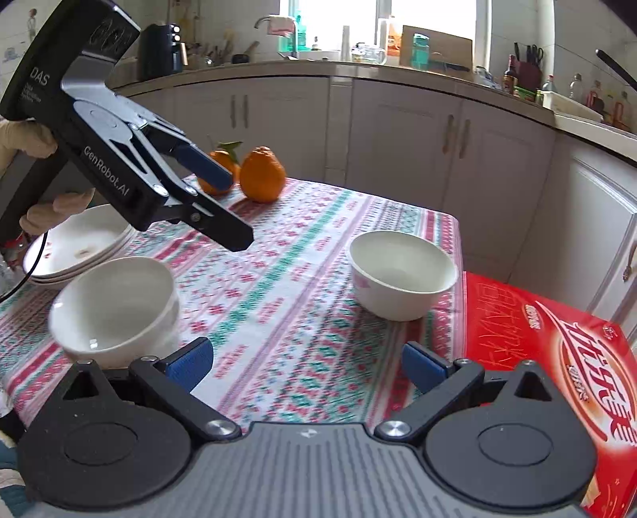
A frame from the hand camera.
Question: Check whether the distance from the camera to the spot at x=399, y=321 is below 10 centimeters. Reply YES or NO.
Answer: NO.

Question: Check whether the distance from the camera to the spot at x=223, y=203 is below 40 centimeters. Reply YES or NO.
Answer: NO.

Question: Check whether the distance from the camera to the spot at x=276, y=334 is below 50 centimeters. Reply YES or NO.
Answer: YES.

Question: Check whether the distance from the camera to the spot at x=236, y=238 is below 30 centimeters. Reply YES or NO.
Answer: YES.

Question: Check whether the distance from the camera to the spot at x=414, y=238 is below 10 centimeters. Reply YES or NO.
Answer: NO.

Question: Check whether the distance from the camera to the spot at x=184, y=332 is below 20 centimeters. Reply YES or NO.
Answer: NO.

